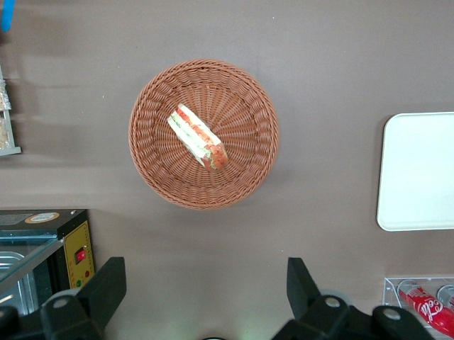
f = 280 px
Q1. Would a 20 centimetres slot accommodate the reddish-brown wicker basket at (223, 95) widthwise?
A1. no

Q2. Depth reading at the reddish-brown wicker basket at (223, 95)? In centimetres, please. Roughly is fine. Don't use digits.
A2. fifty-six centimetres

